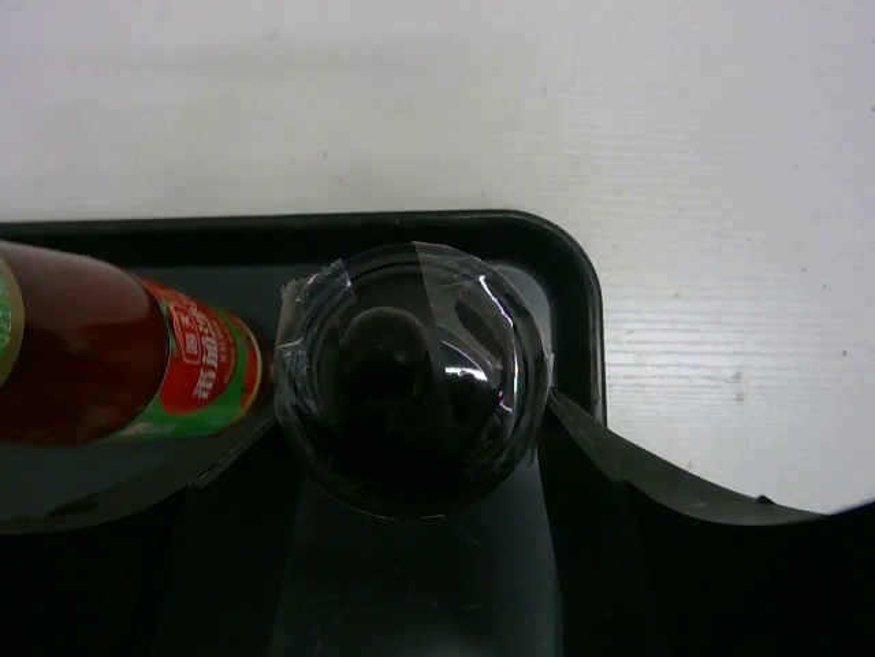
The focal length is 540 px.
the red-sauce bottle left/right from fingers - left: 7.7 centimeters
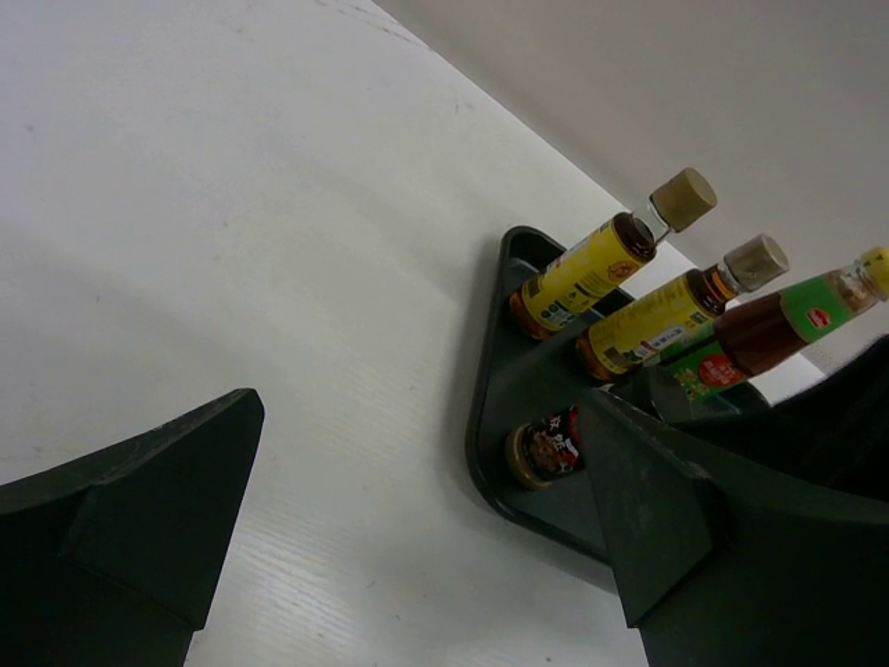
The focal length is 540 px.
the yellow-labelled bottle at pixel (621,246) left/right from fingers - right: 12.0 centimeters
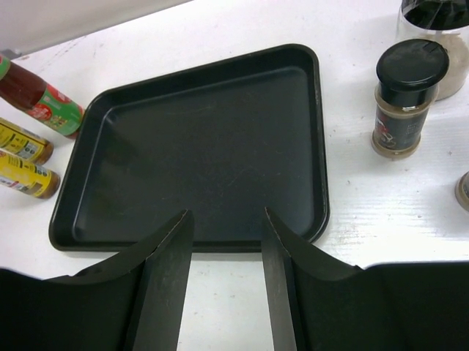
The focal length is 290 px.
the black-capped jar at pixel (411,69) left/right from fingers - right: 11.7 centimeters
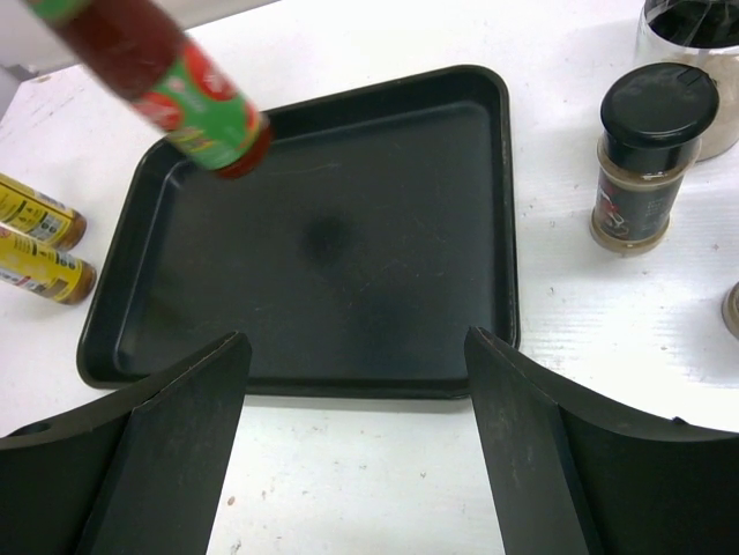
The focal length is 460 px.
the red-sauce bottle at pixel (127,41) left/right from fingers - left: 11.4 centimeters
